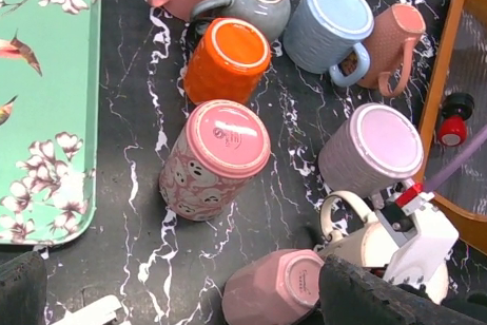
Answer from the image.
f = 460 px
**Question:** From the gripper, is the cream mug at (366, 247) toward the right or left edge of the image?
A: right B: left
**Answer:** A: right

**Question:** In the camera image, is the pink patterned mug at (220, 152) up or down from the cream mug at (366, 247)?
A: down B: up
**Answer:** B: up

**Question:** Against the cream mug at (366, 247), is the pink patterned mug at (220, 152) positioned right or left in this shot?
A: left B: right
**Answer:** A: left

